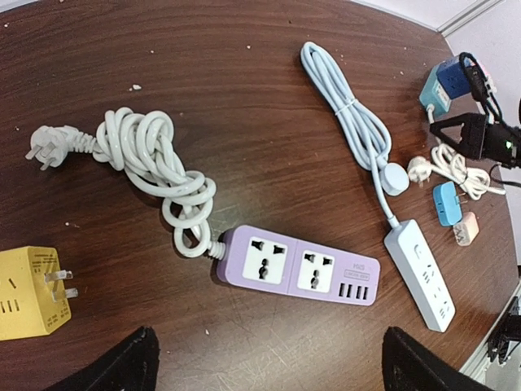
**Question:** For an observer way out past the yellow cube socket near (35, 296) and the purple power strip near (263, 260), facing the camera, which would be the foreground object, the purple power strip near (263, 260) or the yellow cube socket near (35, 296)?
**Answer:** the purple power strip

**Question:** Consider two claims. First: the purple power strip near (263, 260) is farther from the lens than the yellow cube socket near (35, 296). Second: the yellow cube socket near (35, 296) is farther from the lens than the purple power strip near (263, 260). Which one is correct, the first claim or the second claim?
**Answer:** the first claim

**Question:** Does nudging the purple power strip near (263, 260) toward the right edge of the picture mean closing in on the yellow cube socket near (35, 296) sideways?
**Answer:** no

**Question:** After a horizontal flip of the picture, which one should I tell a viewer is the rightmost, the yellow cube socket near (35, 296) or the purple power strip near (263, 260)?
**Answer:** the yellow cube socket

